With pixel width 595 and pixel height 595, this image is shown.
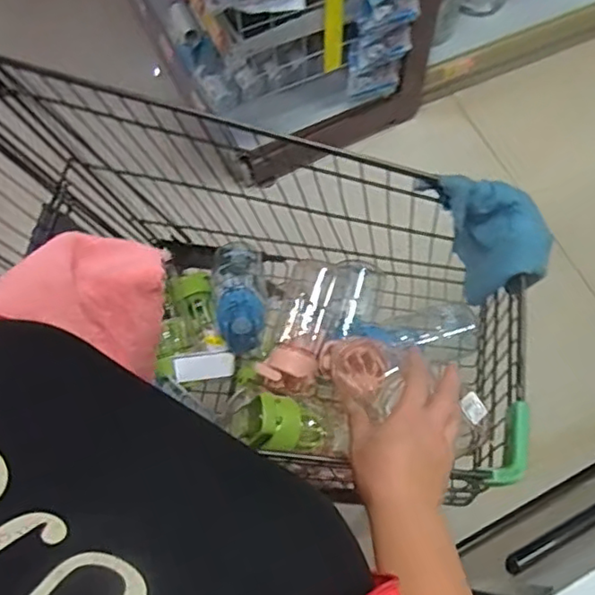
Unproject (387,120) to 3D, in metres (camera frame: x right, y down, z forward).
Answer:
(0.255, -0.500, 1.717)

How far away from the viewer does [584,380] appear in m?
1.312

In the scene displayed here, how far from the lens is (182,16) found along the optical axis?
169.1 cm

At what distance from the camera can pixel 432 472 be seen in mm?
463

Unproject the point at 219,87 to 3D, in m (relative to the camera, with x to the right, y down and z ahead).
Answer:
(-0.202, -0.542, 1.568)

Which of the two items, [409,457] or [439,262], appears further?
[439,262]

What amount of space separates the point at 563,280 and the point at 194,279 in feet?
2.474

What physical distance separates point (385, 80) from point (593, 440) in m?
0.986

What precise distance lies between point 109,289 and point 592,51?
195.1 cm

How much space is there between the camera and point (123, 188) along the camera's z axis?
0.931 m

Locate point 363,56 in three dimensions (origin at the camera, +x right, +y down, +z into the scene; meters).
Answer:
(0.152, -0.557, 1.401)

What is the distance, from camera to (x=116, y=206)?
973 millimetres

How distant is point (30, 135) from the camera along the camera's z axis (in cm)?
81.0

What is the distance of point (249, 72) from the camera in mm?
1543

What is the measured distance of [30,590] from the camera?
0.629 ft

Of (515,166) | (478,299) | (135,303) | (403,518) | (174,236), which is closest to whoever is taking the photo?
(403,518)

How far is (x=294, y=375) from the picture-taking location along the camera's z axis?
2.723ft

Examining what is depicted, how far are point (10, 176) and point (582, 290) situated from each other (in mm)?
1070

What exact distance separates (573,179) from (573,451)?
2.663 ft

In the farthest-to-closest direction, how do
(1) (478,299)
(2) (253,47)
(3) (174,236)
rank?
(2) (253,47), (3) (174,236), (1) (478,299)

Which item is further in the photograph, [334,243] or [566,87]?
[566,87]

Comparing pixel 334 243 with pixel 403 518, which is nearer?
pixel 403 518

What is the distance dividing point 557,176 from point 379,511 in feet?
5.087
